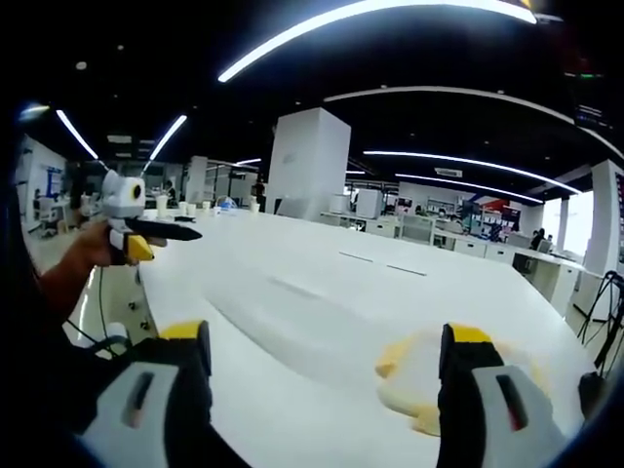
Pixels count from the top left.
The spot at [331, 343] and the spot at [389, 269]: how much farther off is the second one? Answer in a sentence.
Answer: The spot at [389, 269] is more remote from the camera than the spot at [331, 343] by 33.1 centimetres.
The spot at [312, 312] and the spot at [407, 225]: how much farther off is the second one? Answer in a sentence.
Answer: The spot at [407, 225] is more remote from the camera than the spot at [312, 312] by 207.1 centimetres.
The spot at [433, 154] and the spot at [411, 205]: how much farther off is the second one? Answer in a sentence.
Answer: The spot at [411, 205] is more remote from the camera than the spot at [433, 154] by 109.4 centimetres.
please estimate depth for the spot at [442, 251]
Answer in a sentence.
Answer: The spot at [442, 251] has a depth from the camera of 93.7 centimetres.
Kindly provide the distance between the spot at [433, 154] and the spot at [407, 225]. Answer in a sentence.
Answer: The Euclidean distance from the spot at [433, 154] to the spot at [407, 225] measures 311.2 centimetres.
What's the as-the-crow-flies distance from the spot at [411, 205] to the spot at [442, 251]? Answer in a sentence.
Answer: The real-world distance between the spot at [411, 205] and the spot at [442, 251] is approximately 484.1 centimetres.
